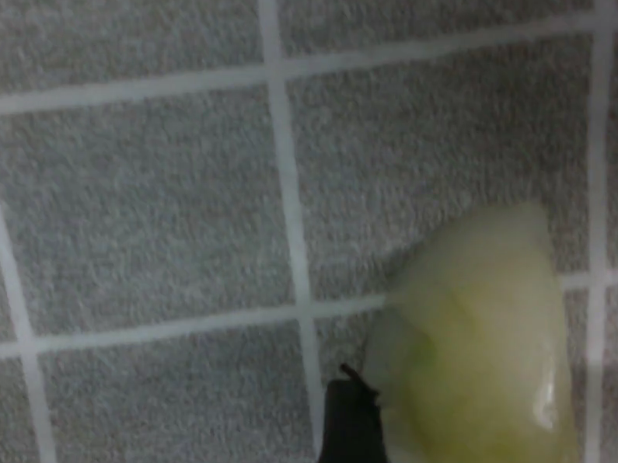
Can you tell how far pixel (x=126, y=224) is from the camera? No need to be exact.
11 cm
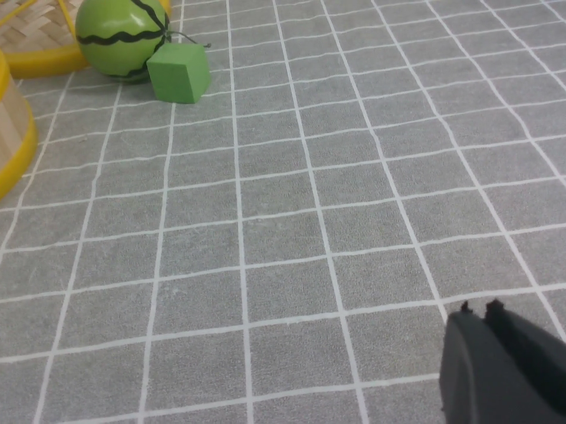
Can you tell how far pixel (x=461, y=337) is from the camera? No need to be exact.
10 cm
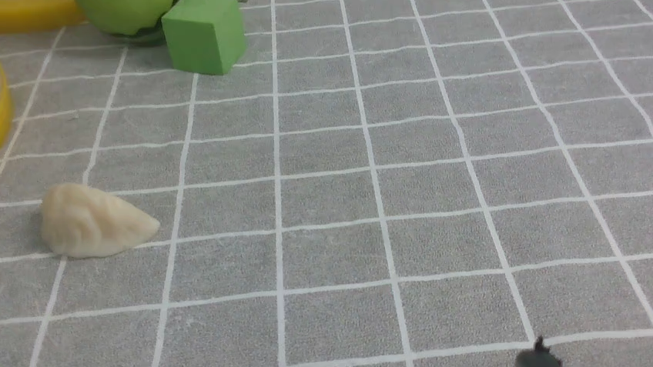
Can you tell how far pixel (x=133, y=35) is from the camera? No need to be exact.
45 cm
